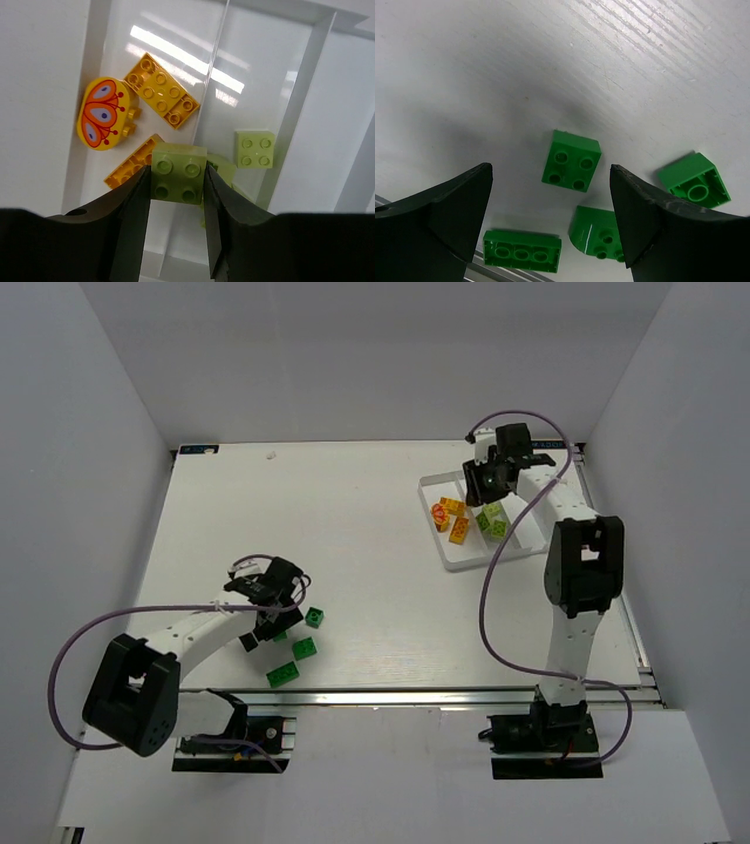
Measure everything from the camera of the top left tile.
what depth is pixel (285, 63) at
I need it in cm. 20.6 cm
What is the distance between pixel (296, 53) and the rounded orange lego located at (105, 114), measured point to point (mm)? 176 mm
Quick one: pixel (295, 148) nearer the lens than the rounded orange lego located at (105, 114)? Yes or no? no
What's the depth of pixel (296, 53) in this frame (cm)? 20.4 cm
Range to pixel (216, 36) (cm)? 20.4 cm
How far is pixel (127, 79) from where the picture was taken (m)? 0.198 m
